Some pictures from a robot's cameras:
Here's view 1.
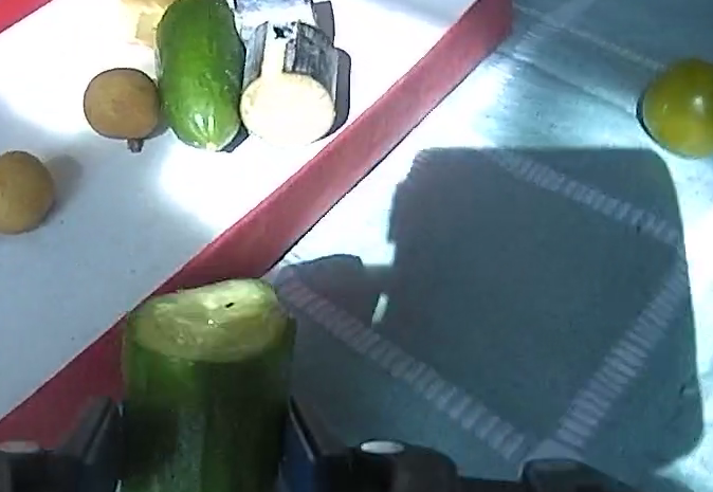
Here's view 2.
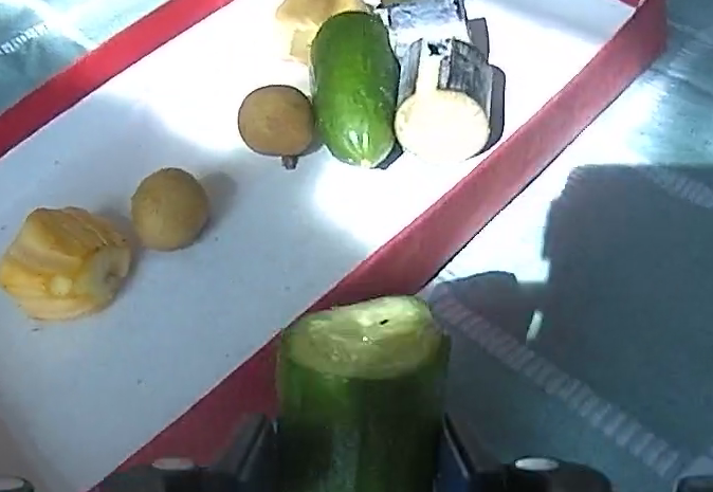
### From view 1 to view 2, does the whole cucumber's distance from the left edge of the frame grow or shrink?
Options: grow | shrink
grow

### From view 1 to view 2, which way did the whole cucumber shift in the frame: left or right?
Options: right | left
right

